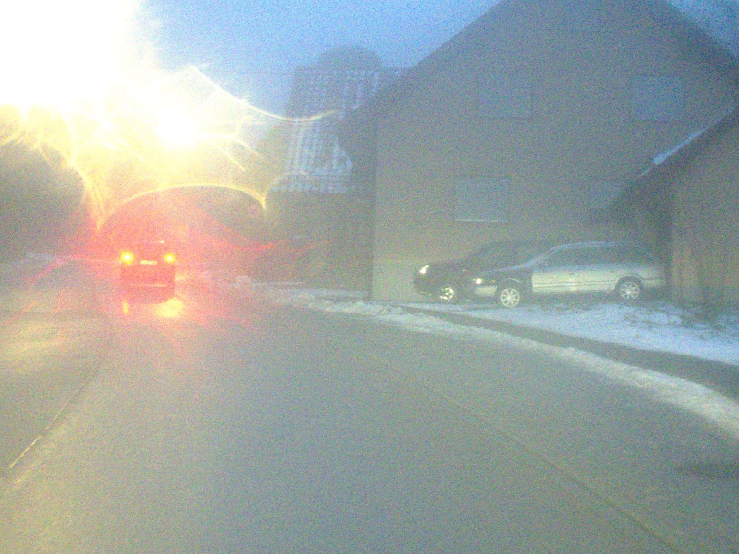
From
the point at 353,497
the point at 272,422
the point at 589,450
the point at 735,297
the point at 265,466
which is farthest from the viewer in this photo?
the point at 735,297

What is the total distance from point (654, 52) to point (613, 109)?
182 cm

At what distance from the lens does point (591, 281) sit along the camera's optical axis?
3577 cm

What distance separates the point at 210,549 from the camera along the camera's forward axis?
27.3ft

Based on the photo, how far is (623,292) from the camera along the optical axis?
35710 mm

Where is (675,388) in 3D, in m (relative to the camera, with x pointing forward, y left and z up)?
(17.80, -3.43, -1.25)

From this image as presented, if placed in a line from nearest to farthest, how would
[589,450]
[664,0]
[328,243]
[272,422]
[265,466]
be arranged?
[265,466] < [589,450] < [272,422] < [664,0] < [328,243]

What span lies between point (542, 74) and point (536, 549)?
112 feet

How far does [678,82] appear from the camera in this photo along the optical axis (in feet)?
135

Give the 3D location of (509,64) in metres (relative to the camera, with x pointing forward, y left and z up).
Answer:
(41.55, -3.68, 5.54)

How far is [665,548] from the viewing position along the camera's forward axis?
331 inches

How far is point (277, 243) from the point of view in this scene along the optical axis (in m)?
54.2

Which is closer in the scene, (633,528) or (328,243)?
(633,528)

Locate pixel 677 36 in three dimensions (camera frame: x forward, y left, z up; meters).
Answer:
(41.28, -8.02, 6.22)

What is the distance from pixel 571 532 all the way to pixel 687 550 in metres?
0.70

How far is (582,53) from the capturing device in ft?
136

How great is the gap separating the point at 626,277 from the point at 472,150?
7.35 meters

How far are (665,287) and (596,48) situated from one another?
8.54 meters

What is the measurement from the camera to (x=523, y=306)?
35.8 meters

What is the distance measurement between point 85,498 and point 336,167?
130 ft

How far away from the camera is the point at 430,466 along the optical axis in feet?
37.4

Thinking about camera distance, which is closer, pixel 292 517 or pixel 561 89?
pixel 292 517
